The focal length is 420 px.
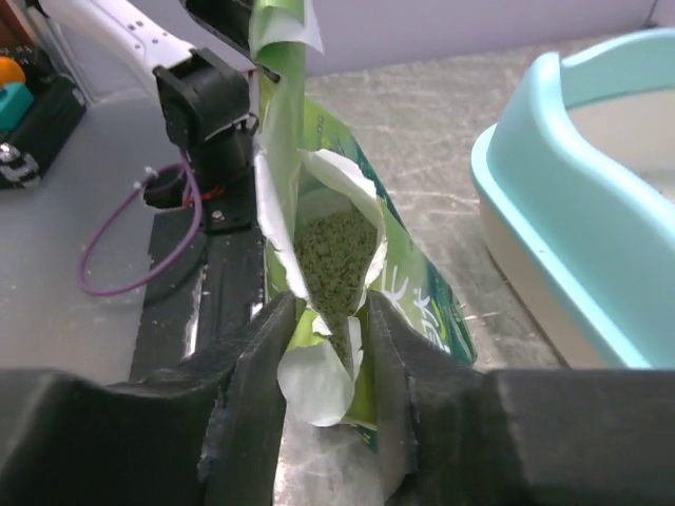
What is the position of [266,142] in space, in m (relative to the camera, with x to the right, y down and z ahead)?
(-0.028, -0.038, 0.147)

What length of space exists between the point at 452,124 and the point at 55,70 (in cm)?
60.5

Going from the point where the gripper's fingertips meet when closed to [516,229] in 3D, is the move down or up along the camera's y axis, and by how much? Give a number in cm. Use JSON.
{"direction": "up", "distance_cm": 3.5}

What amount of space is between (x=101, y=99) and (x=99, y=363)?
0.521 m

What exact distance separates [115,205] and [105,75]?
1.037ft

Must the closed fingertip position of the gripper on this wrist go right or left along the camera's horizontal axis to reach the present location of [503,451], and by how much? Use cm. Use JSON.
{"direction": "right", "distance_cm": 1.8}

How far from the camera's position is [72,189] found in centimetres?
53.6

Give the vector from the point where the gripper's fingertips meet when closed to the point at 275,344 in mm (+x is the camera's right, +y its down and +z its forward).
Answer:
(-13, 6, -40)

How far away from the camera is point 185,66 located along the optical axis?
416mm

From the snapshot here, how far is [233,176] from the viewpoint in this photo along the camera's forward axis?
0.500 metres

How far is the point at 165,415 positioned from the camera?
0.046 metres

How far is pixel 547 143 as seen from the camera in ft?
0.927

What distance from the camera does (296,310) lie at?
0.141m

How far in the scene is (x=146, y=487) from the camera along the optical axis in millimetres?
48

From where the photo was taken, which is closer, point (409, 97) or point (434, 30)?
point (409, 97)

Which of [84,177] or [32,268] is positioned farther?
[84,177]

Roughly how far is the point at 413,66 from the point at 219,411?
73.2 centimetres

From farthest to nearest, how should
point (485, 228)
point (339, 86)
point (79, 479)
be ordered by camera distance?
point (339, 86)
point (485, 228)
point (79, 479)

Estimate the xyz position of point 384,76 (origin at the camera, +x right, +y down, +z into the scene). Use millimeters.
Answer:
(65, -288, 684)

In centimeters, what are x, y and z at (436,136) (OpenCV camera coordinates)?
(12.3, -15.5, 56.2)

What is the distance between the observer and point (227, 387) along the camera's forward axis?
0.235 feet

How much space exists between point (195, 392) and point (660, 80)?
50.6cm

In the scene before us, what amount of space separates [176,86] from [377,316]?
0.371 meters

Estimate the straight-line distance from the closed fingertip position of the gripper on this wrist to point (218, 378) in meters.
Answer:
0.078

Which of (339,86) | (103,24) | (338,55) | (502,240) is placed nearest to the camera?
(502,240)

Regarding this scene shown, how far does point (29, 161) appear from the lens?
52.6 cm

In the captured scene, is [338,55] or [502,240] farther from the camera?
[338,55]
